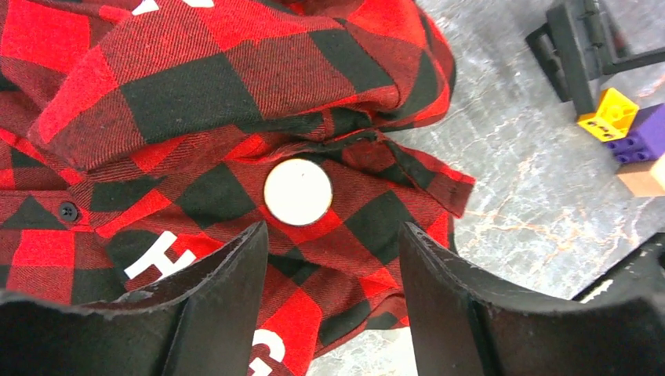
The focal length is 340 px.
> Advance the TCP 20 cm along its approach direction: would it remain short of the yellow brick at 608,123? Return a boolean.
False
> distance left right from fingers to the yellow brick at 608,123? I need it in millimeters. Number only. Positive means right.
232
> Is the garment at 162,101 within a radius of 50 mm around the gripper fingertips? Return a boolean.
False
